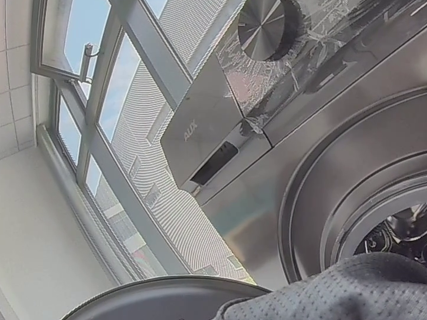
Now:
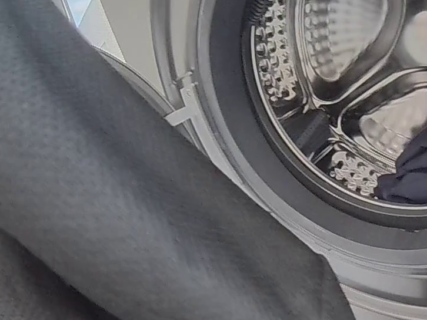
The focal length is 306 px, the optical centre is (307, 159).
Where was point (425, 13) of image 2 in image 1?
out of view
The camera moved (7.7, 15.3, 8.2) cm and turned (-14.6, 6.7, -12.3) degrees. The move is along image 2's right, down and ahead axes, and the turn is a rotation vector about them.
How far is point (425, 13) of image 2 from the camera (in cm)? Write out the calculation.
Match in image 1: out of view, so can't triangulate
Depth ≈ 39.4 cm
